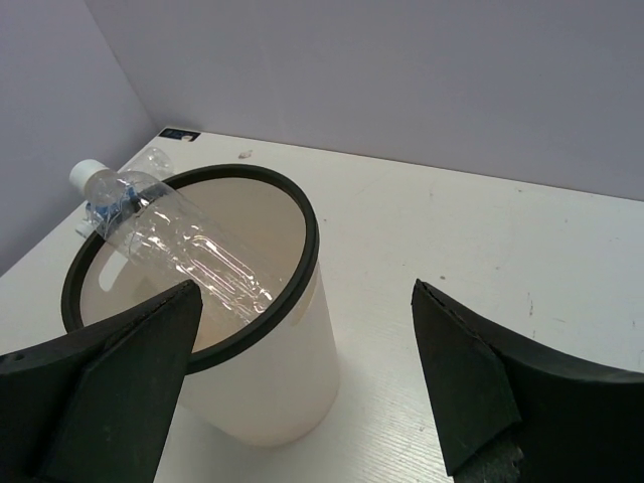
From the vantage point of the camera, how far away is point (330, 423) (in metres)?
0.43

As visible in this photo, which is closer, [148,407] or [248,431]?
[148,407]

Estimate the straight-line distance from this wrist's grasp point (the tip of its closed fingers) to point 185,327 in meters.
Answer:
0.04

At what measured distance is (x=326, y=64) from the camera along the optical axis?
0.62 meters

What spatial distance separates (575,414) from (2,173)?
88.2 centimetres

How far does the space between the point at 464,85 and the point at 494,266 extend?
25.5 cm

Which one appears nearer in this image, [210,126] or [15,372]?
[15,372]

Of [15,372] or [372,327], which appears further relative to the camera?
[372,327]

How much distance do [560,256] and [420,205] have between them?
8.12 inches

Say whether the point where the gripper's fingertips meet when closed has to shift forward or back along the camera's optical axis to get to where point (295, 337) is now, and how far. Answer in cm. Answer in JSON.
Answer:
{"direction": "forward", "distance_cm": 13.8}

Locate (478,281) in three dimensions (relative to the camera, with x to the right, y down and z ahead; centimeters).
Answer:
(20.4, 4.4, 51.4)

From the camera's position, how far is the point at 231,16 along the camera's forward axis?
63.2 cm

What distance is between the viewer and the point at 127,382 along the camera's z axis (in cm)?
9.3

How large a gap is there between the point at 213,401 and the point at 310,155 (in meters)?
0.55

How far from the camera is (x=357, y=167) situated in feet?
2.31

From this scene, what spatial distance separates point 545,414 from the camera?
0.06 m

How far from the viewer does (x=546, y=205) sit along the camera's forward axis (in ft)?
1.89

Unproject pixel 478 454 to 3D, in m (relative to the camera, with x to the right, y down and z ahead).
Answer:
(0.036, 0.047, 0.089)

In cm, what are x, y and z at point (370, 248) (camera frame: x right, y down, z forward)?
(7.1, 0.1, 58.2)

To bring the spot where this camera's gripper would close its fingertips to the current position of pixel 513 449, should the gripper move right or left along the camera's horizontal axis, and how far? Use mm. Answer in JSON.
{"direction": "right", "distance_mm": 43}

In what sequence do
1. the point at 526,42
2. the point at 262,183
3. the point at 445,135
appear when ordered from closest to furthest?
the point at 262,183 < the point at 526,42 < the point at 445,135

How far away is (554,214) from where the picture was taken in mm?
561

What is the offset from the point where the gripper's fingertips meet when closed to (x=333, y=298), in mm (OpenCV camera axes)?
(22, 52, 387)

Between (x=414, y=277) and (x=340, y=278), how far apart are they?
101mm

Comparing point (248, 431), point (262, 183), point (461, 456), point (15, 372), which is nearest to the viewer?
point (15, 372)

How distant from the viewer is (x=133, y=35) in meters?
0.76

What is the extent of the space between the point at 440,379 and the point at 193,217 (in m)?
0.25
